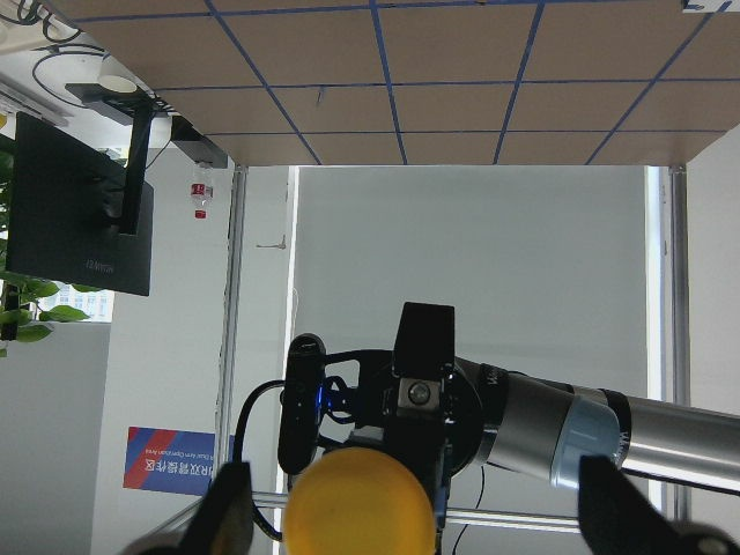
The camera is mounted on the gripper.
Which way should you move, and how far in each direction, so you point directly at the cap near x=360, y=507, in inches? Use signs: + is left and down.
[0.6, 0.6]
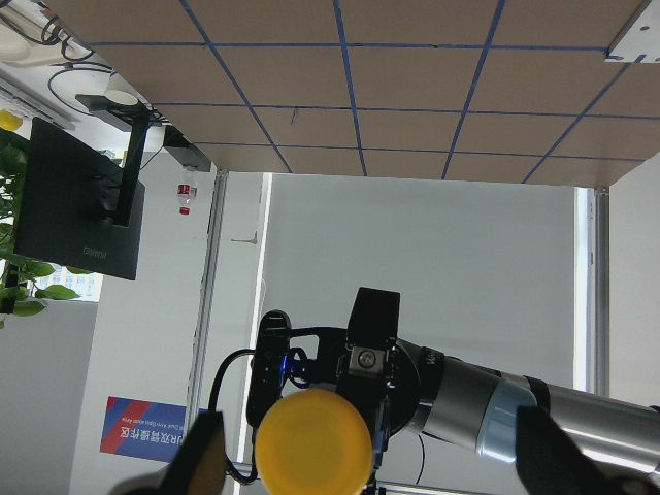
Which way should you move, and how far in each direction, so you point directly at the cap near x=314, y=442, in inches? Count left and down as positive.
[0.7, 0.4]
